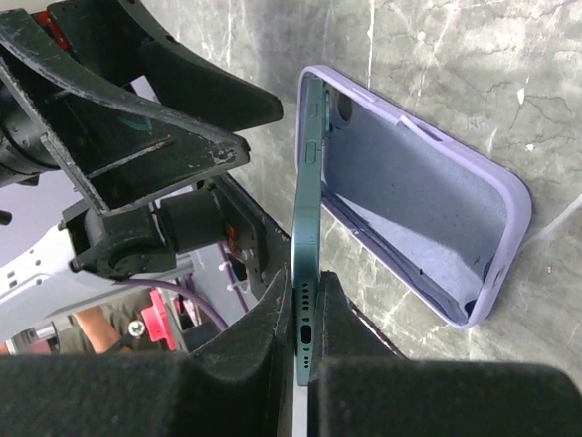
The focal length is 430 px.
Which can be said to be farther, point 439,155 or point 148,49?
point 148,49

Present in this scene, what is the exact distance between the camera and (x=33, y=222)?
678 mm

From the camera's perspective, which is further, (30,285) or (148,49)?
(30,285)

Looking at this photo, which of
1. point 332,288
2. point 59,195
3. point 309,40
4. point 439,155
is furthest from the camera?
point 59,195

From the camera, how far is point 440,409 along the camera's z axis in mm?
30

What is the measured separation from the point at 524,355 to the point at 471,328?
0.03 metres

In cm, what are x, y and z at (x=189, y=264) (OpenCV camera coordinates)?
(-18.9, 8.6, 82.8)

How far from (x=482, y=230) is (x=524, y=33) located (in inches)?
2.84

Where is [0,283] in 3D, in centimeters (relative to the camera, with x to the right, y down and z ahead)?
(-27.2, 6.1, 42.6)

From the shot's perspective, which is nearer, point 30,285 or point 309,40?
point 309,40

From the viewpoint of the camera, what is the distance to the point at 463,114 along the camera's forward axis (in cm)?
16.3

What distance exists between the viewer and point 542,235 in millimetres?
145

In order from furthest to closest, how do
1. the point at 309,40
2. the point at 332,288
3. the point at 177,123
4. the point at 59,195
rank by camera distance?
the point at 59,195 → the point at 309,40 → the point at 177,123 → the point at 332,288

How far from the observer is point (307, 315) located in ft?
0.33

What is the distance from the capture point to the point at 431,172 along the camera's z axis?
18.3cm

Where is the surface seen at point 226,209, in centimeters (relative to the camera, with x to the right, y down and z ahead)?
(-6.7, -0.9, 46.5)

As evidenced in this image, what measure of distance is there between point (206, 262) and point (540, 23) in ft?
2.02

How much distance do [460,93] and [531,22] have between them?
0.120 ft

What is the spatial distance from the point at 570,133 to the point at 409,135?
0.07 meters

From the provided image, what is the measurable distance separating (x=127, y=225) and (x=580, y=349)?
14.55 inches

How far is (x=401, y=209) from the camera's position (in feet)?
0.69

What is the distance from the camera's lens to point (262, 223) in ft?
1.34

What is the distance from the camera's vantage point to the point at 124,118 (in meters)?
0.22
